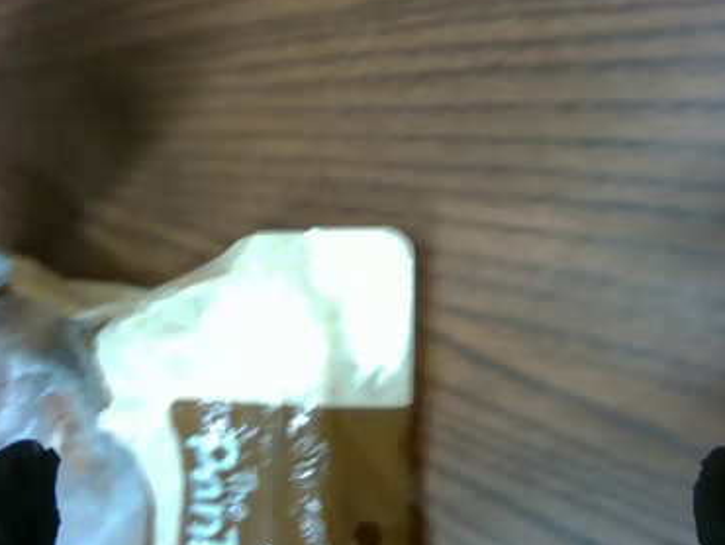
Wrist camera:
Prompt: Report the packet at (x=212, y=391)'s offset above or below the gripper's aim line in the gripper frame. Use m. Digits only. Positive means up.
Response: -0.037

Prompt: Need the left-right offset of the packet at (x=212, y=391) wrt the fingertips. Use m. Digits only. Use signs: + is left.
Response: 0.049

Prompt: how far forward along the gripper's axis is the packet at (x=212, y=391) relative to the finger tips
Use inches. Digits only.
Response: 2.7

